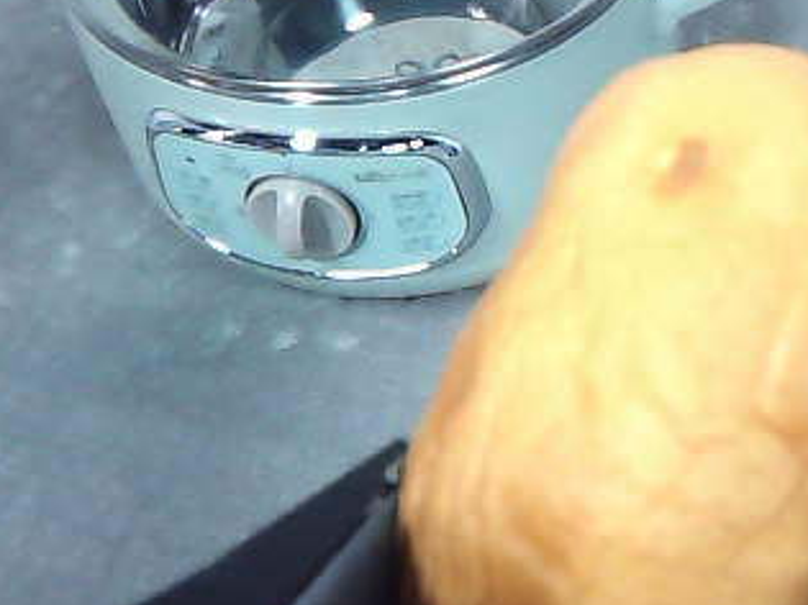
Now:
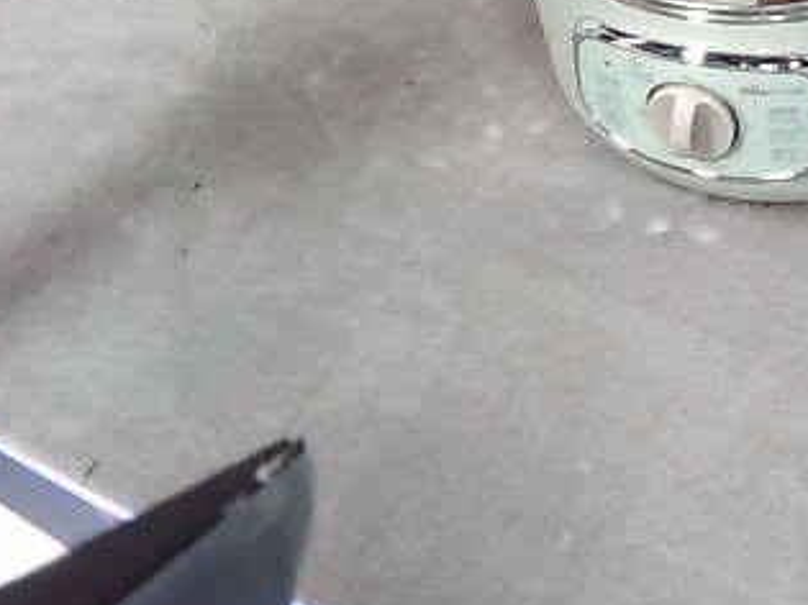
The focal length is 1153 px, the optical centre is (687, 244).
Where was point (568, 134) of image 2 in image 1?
[164, 245]
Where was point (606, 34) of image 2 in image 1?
[190, 128]
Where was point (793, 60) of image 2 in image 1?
[415, 139]
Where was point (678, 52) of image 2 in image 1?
[284, 141]
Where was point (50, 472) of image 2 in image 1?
out of view
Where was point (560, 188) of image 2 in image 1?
[160, 309]
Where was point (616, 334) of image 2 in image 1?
[242, 473]
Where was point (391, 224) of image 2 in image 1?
out of view
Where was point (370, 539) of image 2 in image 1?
out of view
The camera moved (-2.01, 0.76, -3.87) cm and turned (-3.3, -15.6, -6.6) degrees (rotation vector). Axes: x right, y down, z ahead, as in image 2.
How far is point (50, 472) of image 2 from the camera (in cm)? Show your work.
In image 1: out of view, so can't triangulate
Depth: about 51.9 cm
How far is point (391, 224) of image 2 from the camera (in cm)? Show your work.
In image 1: out of view, so can't triangulate
Depth: about 57.2 cm
